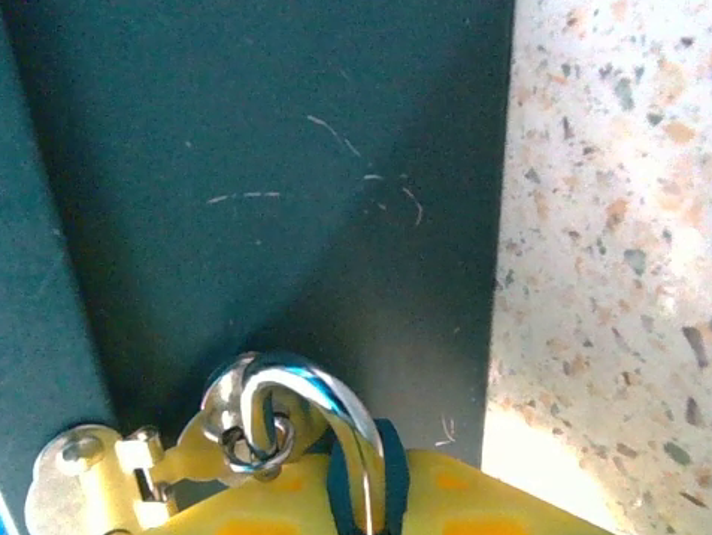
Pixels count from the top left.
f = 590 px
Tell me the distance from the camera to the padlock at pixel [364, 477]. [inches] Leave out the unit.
2.9
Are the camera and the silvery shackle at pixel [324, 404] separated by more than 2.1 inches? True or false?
true
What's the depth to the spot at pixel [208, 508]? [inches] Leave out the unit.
2.8
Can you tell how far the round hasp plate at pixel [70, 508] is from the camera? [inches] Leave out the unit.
3.1
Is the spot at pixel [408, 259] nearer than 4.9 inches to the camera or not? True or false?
true
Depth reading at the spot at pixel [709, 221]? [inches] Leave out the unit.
2.4
